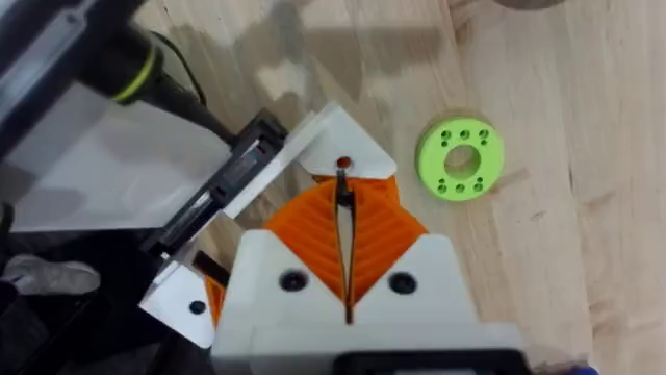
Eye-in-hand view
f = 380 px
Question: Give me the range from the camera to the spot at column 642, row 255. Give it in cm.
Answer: 44.9

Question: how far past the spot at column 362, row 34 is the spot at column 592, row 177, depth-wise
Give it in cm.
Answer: 5.8

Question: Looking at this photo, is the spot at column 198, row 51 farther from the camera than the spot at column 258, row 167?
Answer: Yes.

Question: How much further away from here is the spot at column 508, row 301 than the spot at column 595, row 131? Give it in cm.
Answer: 6.7

